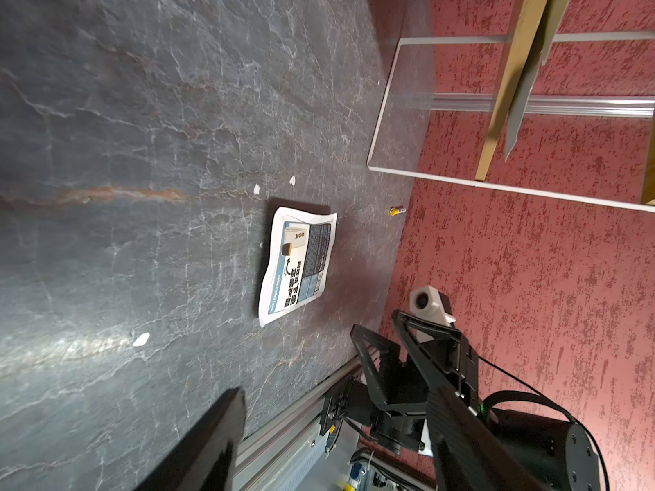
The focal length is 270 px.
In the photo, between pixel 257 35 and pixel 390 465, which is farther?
pixel 390 465

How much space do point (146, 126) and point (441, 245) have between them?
80.1 cm

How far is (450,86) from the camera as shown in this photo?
80.6 centimetres

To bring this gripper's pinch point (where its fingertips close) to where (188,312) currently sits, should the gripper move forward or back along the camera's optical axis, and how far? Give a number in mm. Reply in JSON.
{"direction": "forward", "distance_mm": 83}

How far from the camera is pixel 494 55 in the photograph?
66.1cm

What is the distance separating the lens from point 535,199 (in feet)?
2.410

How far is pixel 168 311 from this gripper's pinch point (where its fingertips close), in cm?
12.1

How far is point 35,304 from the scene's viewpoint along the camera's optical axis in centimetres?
11.3

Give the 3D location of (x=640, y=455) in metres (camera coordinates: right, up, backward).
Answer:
(0.696, -0.437, -0.591)

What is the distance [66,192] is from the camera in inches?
4.49

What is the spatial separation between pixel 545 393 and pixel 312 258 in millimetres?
754

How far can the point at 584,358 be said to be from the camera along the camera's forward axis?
65.0 cm

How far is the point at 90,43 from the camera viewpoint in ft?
0.365

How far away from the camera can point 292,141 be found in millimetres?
240

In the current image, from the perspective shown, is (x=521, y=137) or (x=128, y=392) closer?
(x=128, y=392)

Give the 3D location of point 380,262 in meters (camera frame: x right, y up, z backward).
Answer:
(0.123, -0.036, -0.632)

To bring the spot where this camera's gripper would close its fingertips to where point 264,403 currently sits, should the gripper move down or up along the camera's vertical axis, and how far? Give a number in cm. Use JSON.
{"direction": "down", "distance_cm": 10.3}

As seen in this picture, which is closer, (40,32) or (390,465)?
(40,32)

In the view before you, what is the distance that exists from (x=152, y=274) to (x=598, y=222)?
941 mm

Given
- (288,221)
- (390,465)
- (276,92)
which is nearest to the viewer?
(276,92)

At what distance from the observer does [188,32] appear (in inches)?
5.64

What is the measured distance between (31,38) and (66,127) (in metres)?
0.027

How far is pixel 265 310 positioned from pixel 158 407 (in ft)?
0.309

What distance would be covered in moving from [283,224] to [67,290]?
0.451ft

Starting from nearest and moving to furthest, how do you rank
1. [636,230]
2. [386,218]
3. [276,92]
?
[276,92] → [386,218] → [636,230]

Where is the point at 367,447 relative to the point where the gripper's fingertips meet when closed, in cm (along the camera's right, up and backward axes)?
(11.6, -51.1, -72.3)

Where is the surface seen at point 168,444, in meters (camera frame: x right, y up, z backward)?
(-0.105, -0.123, -0.187)
